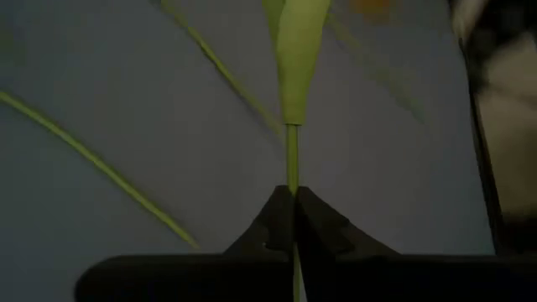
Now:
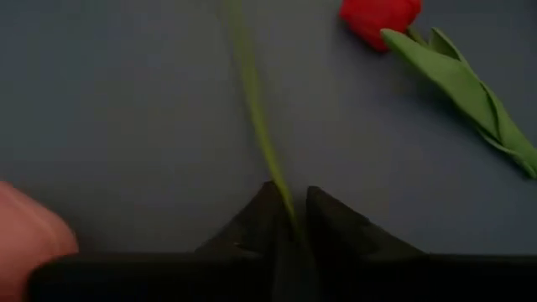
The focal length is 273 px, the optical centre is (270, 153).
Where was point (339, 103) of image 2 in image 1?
out of view
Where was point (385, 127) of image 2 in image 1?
out of view
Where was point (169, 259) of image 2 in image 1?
on the gripper
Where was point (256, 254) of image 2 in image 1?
on the gripper
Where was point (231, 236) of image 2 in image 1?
on the gripper
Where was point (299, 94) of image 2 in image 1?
out of view
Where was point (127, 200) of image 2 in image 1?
out of view
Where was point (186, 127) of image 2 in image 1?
out of view
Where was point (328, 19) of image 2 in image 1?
out of view
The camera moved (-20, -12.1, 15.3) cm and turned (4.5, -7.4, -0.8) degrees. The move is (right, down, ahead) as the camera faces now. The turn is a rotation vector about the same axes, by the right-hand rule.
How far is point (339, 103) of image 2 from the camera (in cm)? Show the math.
In image 1: out of view, so can't triangulate
Depth by eye ≈ 11.2 cm
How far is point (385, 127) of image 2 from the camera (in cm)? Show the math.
In image 1: out of view, so can't triangulate
Depth by eye ≈ 10.8 cm
